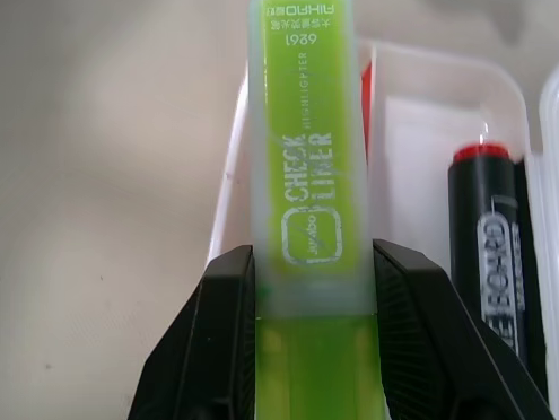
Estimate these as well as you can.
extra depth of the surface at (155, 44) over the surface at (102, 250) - 0.030 m
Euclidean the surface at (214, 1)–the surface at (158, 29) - 0.025 m
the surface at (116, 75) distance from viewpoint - 0.158 m
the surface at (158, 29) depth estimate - 0.167 m
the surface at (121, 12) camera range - 0.168 m
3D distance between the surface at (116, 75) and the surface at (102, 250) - 0.065 m
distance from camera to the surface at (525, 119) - 0.152 m
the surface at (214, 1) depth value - 0.175 m
